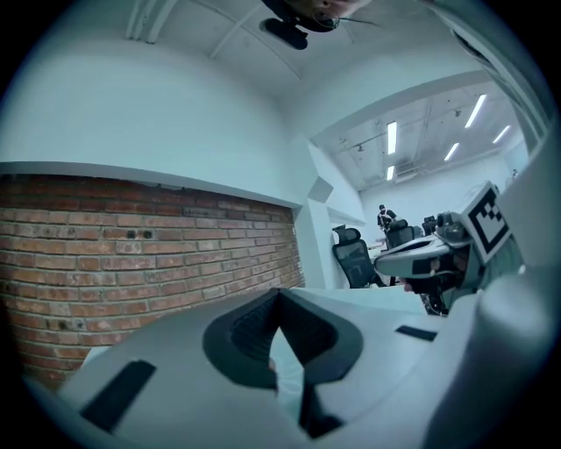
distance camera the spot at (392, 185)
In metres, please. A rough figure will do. 4.34 metres.
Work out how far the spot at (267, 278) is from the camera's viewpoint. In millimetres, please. 832 millimetres.
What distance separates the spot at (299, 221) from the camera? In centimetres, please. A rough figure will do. 118 centimetres.
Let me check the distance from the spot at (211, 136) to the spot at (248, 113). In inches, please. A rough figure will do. 22 inches.
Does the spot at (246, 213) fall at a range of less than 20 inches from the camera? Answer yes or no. No.
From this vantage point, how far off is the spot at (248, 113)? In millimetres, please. 915 millimetres.
